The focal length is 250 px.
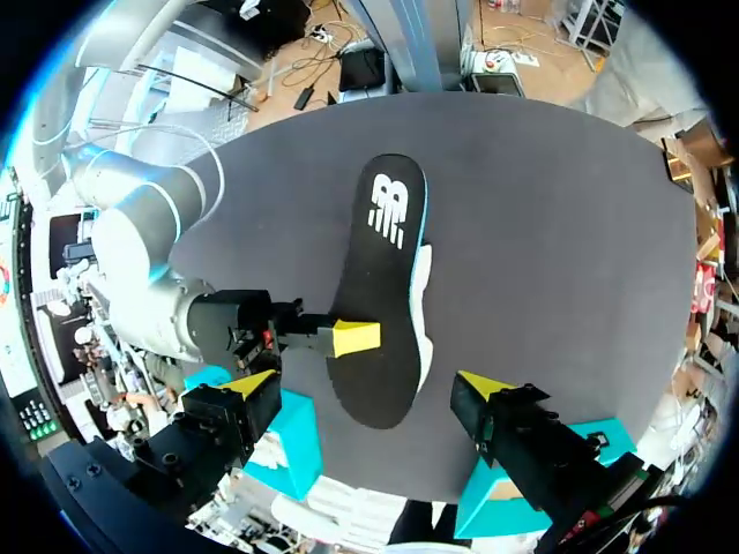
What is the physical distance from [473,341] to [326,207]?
359mm

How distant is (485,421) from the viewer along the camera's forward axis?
0.217 feet

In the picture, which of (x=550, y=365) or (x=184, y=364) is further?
(x=184, y=364)

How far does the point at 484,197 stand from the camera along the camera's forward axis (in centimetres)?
34.7

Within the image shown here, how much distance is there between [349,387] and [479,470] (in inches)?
17.27

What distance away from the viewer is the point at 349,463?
524 mm

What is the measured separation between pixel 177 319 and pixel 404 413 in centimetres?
24.6

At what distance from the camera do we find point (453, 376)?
1.333ft

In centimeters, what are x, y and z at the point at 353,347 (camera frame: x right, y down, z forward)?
(-1.1, 5.4, 19.5)

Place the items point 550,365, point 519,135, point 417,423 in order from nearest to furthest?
point 519,135, point 550,365, point 417,423

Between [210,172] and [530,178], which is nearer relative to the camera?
[530,178]

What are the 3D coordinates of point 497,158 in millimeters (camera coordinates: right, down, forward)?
(215, -205, 326)

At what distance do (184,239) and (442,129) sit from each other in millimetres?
773

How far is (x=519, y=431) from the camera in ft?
0.156

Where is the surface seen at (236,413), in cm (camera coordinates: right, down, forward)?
(-4.5, 4.5, 6.7)

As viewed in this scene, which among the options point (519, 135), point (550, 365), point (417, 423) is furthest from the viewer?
point (417, 423)

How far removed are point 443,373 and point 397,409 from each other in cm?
23.3

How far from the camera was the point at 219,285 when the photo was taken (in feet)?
1.871

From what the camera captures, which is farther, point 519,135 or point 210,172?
point 210,172

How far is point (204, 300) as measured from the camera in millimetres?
200

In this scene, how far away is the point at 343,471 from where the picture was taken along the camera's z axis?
1.765 ft

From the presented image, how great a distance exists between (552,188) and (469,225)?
17.2 centimetres

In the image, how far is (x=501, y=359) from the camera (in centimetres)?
37.2
